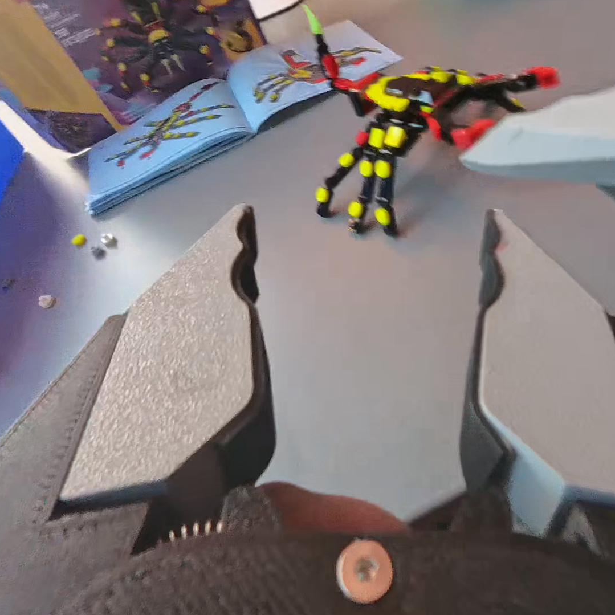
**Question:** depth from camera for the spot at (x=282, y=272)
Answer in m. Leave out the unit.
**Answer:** 0.259

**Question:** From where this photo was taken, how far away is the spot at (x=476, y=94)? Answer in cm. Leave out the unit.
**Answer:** 20.7

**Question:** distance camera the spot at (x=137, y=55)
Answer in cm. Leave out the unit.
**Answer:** 36.9

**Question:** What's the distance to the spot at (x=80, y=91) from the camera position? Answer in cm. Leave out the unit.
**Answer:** 38.0

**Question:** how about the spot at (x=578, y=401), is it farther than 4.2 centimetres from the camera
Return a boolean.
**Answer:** true

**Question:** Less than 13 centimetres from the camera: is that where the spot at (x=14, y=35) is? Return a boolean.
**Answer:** false

